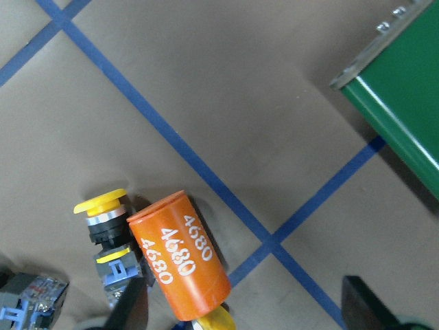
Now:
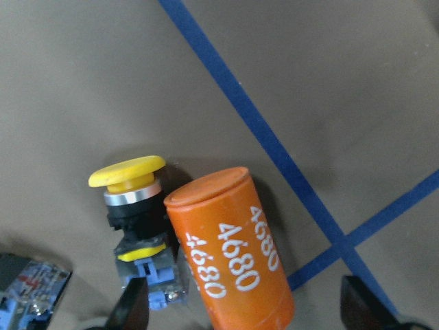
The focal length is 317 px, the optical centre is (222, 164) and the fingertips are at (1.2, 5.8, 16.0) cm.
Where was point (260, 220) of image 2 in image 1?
[193, 225]
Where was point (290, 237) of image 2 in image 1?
[230, 240]
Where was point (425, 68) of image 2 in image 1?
[307, 106]
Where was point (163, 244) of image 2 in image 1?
[127, 248]
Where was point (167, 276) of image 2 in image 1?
[132, 272]
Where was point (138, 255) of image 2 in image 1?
[110, 257]
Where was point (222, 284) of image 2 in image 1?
[169, 272]
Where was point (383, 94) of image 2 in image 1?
[280, 128]
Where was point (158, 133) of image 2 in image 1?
[123, 172]
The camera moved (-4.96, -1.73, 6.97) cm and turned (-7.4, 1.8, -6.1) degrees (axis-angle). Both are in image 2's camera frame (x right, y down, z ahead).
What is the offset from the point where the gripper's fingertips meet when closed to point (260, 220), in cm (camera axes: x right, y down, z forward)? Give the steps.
Match in image 1: (193, 225)
Lens distortion: small
With the camera's turn undone = (193, 225) rotated by (7.4, -1.8, 6.1) degrees = (179, 180)
Shift in x = 179 − 260 = -81 px
Pixels from centre = 179 − 222 = -43 px
Depth = (focal length × move right − pixels from centre × move ahead) ÷ shift = (317 × (-4.96) − (-43) × 6.97) ÷ (-81) = (-1572.32 − (-299.71)) ÷ (-81) = -1272.61 ÷ (-81) = 15.7 cm
Right of the camera = (x − centre x) × depth ÷ focal length = (260 − 222) × 15.7 ÷ 317 = 1.9 cm
Down from the camera = (y − centre y) × depth ÷ focal length = (220 − 164) × 15.7 ÷ 317 = 2.8 cm
From the fingertips = (right, down, depth) − fingertips = (1.9, 2.8, 15.7) − (1.2, 5.8, 16.0) = (0.7, -3.0, -0.3) cm
If I closed now, would that point be between the fingertips? no
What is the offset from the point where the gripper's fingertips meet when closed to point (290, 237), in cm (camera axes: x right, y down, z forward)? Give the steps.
Match in image 1: (230, 240)
Lens distortion: small
With the camera's turn undone = (230, 240) rotated by (7.4, -1.8, 6.1) degrees = (214, 198)
Shift in x = 214 − 290 = -76 px
Pixels from centre = 214 − 222 = -8 px
Depth = (focal length × move right − pixels from centre × move ahead) ÷ shift = (317 × (-4.96) − (-8) × 6.97) ÷ (-76) = (-1572.32 − (-55.76)) ÷ (-76) = -1516.56 ÷ (-76) = 20.0 cm
Right of the camera = (x − centre x) × depth ÷ focal length = (290 − 222) × 20.0 ÷ 317 = 4.3 cm
Down from the camera = (y − centre y) × depth ÷ focal length = (237 − 164) × 20.0 ÷ 317 = 4.6 cm
From the fingertips = (right, down, depth) − fingertips = (4.3, 4.6, 20.0) − (1.2, 5.8, 16.0) = (3.1, -1.2, 4.0) cm
If I closed now, would that point be between the fingertips? no
